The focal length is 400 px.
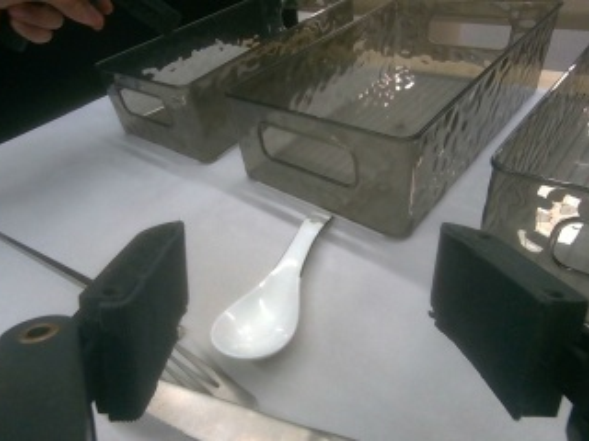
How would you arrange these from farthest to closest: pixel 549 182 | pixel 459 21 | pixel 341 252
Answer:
1. pixel 459 21
2. pixel 341 252
3. pixel 549 182

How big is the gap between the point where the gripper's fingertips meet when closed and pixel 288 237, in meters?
0.169

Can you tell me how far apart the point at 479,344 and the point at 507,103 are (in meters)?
0.303

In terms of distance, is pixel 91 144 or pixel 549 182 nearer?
pixel 549 182

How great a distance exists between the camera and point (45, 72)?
50.5 cm

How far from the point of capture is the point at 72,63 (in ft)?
1.718

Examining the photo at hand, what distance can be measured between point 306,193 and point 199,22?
0.999 ft

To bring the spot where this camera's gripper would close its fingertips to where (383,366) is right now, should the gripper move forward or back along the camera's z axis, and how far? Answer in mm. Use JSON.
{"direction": "forward", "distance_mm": 90}

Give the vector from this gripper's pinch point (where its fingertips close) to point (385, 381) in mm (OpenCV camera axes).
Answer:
(41, 72, 84)

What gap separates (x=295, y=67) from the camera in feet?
1.133

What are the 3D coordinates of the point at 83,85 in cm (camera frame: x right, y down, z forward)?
(-29.4, -18.9, 54.0)

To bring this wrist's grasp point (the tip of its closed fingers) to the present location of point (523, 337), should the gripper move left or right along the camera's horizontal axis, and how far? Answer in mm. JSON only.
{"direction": "right", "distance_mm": 37}

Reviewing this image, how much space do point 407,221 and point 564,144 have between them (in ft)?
0.530

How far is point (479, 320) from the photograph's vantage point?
3.27 inches

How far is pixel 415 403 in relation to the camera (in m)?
0.187

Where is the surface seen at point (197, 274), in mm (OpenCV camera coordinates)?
(-65, 36, 265)

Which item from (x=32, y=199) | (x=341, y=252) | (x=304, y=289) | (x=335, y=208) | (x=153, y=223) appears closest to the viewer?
(x=304, y=289)

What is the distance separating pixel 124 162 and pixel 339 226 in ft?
0.778

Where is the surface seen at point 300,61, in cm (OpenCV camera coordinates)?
(0.5, -13.9, 34.8)

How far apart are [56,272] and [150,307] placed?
0.840ft

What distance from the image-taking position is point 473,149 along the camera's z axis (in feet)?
1.000

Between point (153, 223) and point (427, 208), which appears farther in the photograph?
point (153, 223)

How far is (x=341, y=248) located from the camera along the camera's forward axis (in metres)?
0.267

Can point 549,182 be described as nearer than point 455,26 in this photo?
Yes

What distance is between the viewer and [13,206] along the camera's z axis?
13.96 inches

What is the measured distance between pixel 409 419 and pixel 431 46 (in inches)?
15.37

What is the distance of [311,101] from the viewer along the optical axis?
1.244 ft
